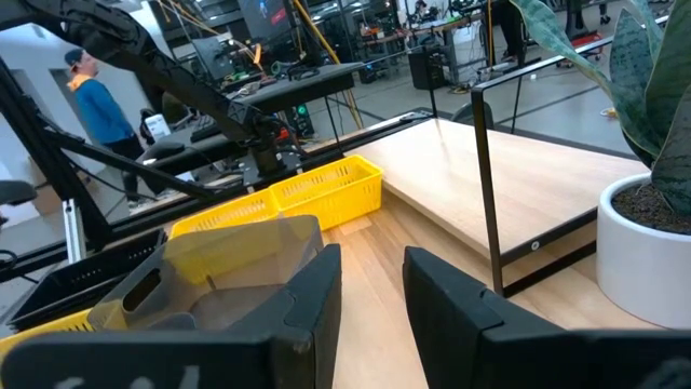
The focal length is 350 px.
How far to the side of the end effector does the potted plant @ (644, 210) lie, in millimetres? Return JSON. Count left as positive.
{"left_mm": -190}
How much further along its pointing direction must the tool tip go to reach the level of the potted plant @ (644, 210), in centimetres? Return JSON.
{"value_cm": 11.8}
